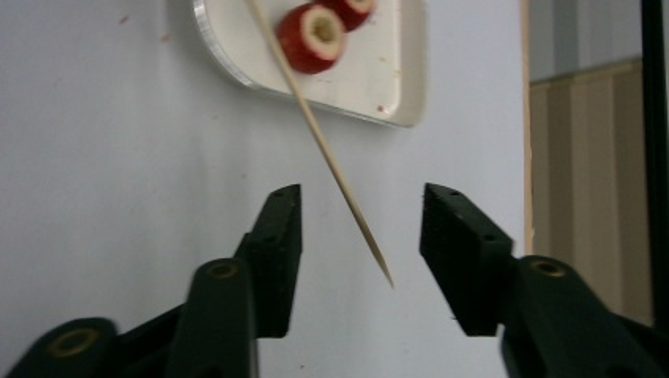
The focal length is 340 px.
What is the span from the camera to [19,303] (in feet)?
0.323

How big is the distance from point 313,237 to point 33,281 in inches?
4.28

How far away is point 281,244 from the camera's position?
0.242 feet

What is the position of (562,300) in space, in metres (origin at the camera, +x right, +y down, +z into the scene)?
(0.039, 0.019, 0.058)

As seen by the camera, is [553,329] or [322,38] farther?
[322,38]

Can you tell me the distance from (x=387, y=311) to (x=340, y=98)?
134mm

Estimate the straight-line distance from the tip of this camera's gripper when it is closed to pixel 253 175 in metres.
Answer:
0.062

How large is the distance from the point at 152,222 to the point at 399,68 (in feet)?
0.580

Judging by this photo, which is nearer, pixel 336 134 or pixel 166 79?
pixel 166 79

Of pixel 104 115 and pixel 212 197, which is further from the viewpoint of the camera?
pixel 212 197

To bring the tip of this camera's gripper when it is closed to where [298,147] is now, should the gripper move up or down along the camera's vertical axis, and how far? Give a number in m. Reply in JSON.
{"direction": "up", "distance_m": 0.027}

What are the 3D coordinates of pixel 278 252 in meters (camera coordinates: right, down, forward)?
(-0.012, 0.014, 0.072)

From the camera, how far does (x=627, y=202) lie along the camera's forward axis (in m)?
1.198

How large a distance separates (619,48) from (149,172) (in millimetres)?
1586

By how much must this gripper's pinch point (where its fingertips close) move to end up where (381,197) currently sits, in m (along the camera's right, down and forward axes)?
(0.021, -0.001, 0.103)

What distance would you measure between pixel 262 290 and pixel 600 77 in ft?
5.167

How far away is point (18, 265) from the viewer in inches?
3.88

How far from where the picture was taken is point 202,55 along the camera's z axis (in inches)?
5.48

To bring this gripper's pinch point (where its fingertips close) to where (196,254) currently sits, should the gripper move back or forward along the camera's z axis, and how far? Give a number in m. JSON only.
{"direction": "forward", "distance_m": 0.022}

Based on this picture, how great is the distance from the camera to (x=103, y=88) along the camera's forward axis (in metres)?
0.115

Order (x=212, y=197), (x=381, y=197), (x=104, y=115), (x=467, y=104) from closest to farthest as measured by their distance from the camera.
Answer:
(x=104, y=115), (x=212, y=197), (x=381, y=197), (x=467, y=104)

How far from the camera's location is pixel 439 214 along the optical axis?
0.091 meters

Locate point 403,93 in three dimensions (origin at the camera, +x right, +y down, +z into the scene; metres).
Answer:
(0.046, -0.063, 0.226)

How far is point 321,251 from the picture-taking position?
0.590ft

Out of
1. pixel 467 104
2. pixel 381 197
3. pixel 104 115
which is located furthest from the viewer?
pixel 467 104

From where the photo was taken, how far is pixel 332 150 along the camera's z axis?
0.187m

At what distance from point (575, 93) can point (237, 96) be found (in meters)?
1.517
